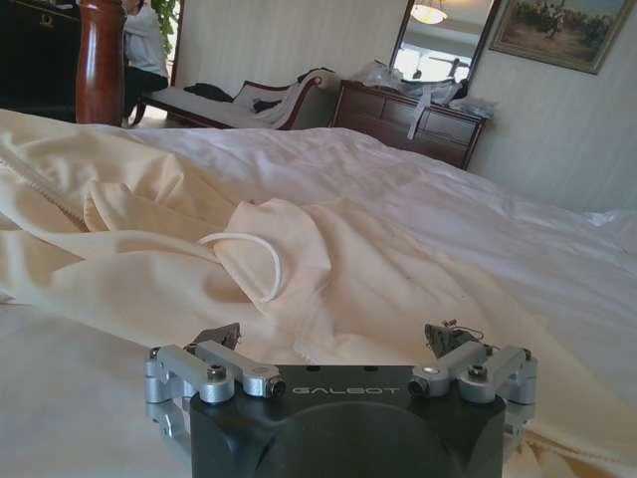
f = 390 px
Please tell me the depth of the surface at [337, 43] as seen from the camera. [m] Leave out the unit. Answer: 3.61
How far off is the surface at [564, 202] from whoever took this picture? [m] Leave out the unit. Answer: 3.16
Would you say the surface at [474, 197] is behind the surface at [549, 111], depth-wise, from the camera's view? Answer: No
Would you say the surface at [205, 40] sits under 2.1 m away from the camera? Answer: No
